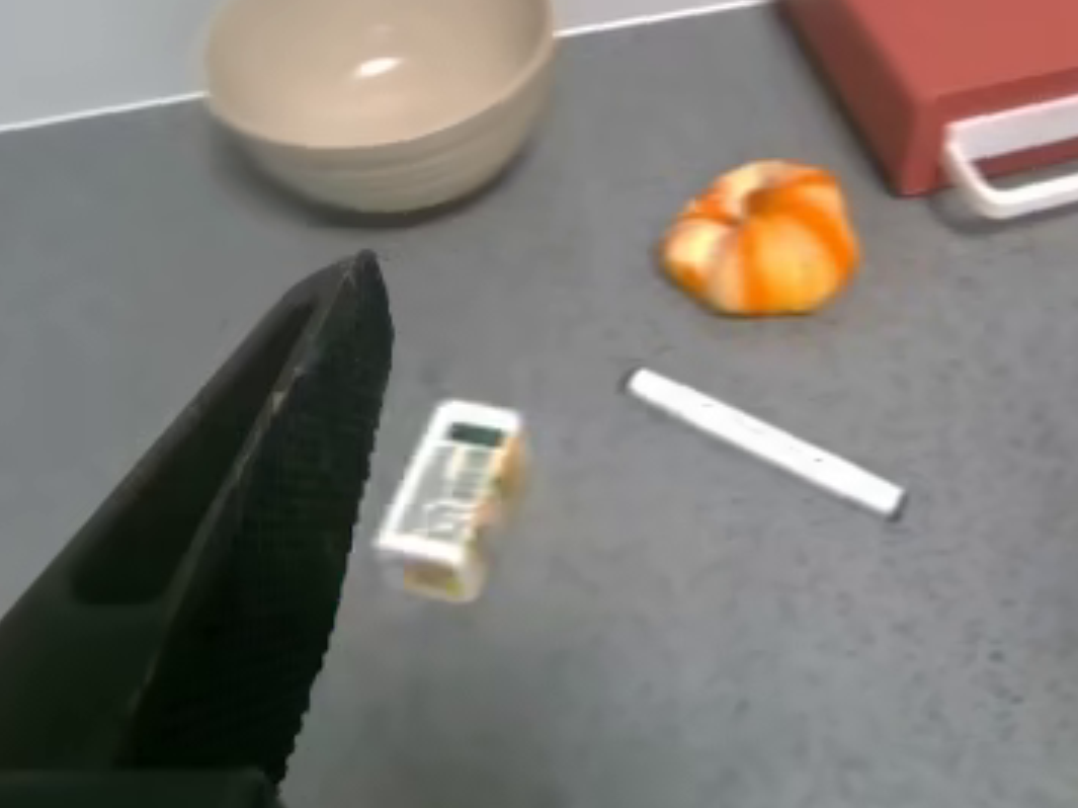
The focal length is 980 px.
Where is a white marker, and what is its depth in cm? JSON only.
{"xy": [678, 399], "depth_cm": 48.7}
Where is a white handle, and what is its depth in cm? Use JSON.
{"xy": [982, 138], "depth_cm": 55.2}
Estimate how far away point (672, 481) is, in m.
0.473
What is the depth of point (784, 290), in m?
0.511
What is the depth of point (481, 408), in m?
0.453
